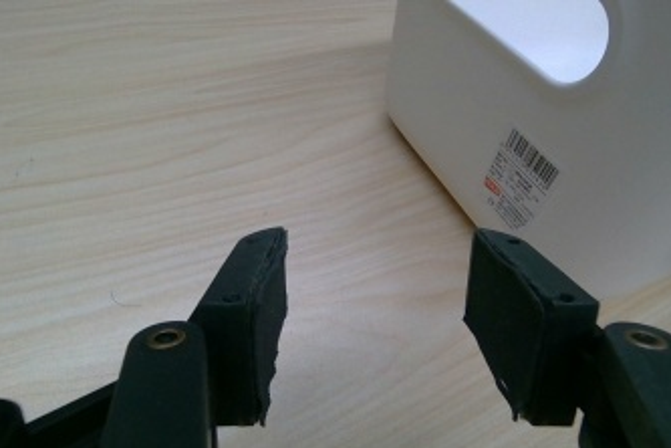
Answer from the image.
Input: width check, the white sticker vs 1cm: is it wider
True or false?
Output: true
